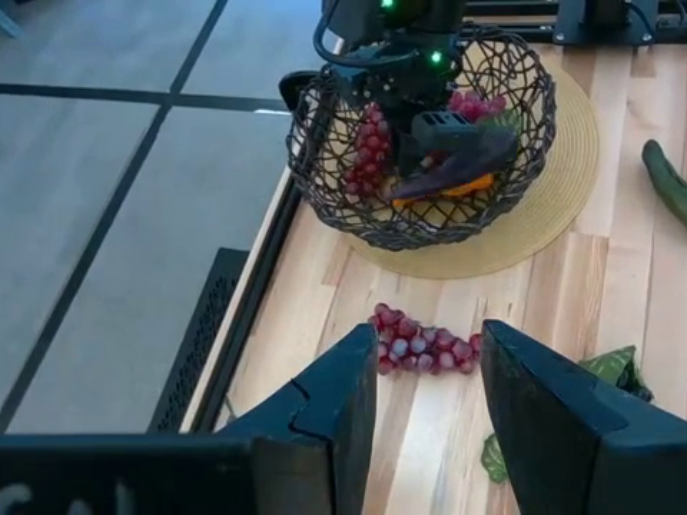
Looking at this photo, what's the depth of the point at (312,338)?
I'd say 57.2 centimetres.

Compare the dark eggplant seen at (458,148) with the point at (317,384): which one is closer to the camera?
The point at (317,384), it seems.

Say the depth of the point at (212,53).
Maybe 225.0 centimetres.

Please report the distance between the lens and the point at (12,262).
206.7 centimetres, roughly.

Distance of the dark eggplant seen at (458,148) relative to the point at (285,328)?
Looks like 31.1 centimetres.

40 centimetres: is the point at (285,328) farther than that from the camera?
Yes.

